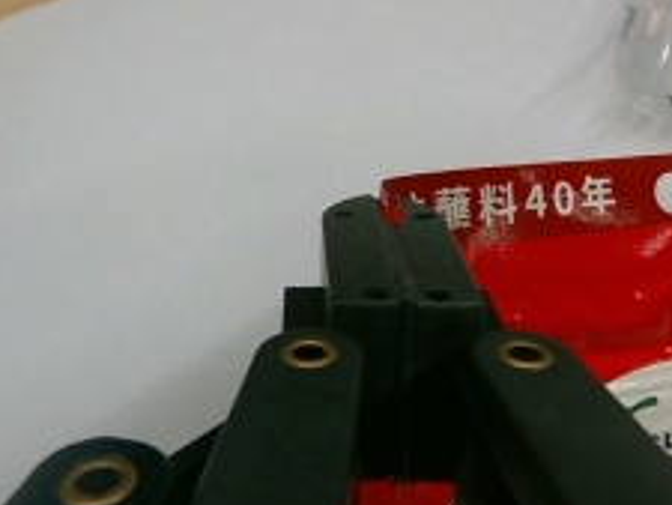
How far back from the lens is the spot at (x=554, y=282)?
[A] 17 centimeters
[B] 9 centimeters
=> A
What's the range from the camera to the spot at (x=622, y=37)?
[A] 27 centimeters
[B] 16 centimeters
[C] 10 centimeters
[D] 6 centimeters
=> A
Can you tell how far the spot at (x=452, y=138) is from the camera?
[A] 45 centimeters
[B] 24 centimeters
=> B
Checking: how far is the spot at (x=261, y=386) from my camera right now?
[A] 3 centimeters
[B] 5 centimeters
[C] 7 centimeters
[D] 4 centimeters
=> C
What's the 3D distance the spot at (x=165, y=121) to the spot at (x=622, y=37)?
[A] 40 centimeters
[B] 18 centimeters
=> B
